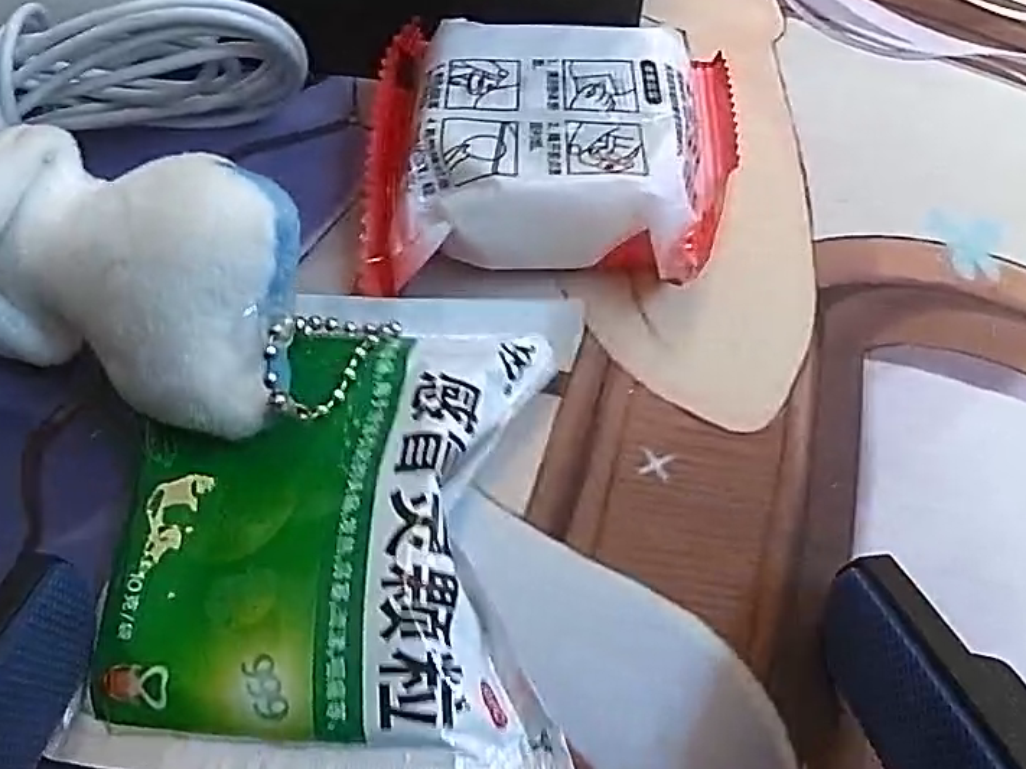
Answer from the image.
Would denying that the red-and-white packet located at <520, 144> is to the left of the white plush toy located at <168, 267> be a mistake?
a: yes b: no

b

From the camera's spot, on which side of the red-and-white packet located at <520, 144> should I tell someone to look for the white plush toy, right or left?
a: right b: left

b

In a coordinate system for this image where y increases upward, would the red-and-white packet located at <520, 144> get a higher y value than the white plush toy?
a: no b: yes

b

